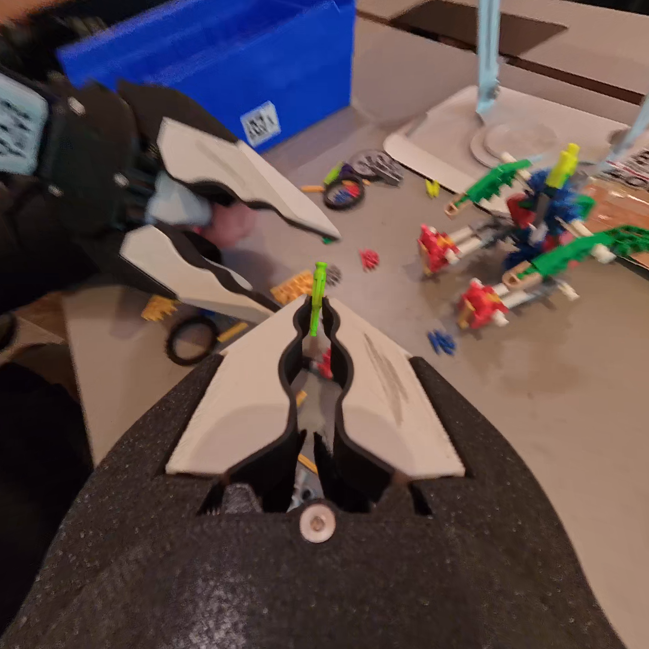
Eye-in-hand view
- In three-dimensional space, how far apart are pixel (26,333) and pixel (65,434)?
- ~56.3 cm
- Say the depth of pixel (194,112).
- ~14.6 cm
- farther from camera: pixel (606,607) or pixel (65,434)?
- pixel (65,434)
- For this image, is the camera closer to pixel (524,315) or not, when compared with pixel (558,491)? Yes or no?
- no
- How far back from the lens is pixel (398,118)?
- ~36.6 cm
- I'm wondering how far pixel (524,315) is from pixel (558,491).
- ~11.3 cm
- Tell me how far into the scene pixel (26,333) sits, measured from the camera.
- ~62.9 cm
